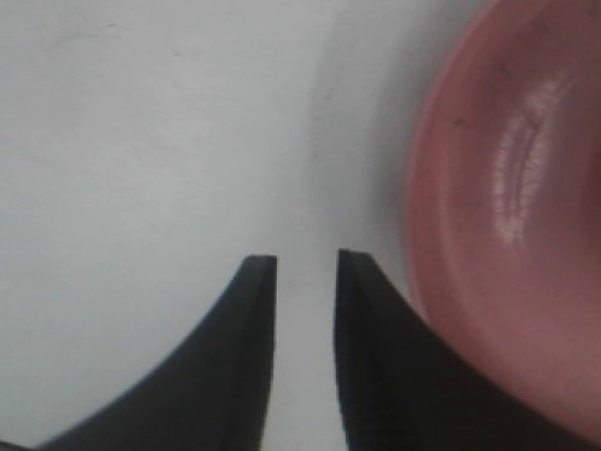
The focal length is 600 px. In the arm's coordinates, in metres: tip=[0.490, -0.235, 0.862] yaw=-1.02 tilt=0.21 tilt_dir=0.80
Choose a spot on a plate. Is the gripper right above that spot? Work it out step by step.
Plate: pixel (520, 179)
Spot straight below the gripper: (313, 177)
Error right in the picture ≈ 0.077 m
Error up in the picture ≈ 0.001 m
Picture right, in the arm's axes = (cos(yaw), sin(yaw)) = (cos(-1.02), sin(-1.02)) = (0.523, -0.852)
Picture up, in the arm's axes = (-sin(yaw), cos(yaw)) = (0.852, 0.523)
Move = error right × picture right + error up × picture up = 0.077 × (0.523, -0.852) + 0.001 × (0.852, 0.523) = (0.041, -0.065) m
New position = tip + move = (0.490, -0.235) + (0.041, -0.065) = (0.531, -0.300) m
Distance to move = √(0.041² + (-0.065)²) = 0.077 m
Lined up (within 0.02 m)? 0.077 ≥ 0.02, so no
